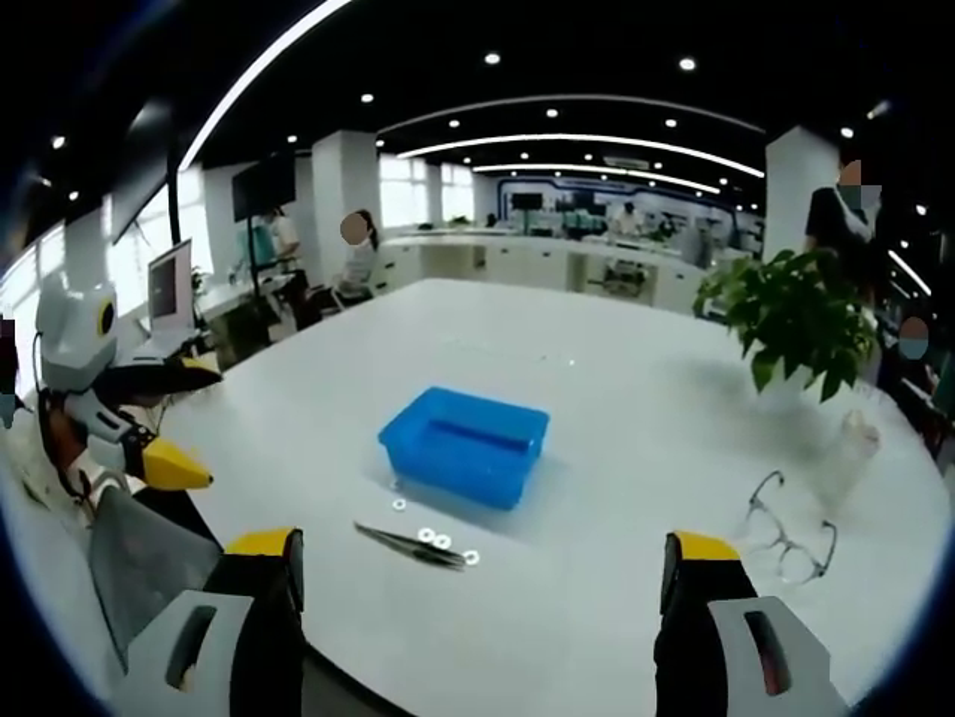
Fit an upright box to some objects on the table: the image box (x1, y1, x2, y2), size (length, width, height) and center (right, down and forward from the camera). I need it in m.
blue plastic bin: [379, 387, 549, 509], [0.176, 0.124, 0.053], [-0.015, 0.099, 0.359] m

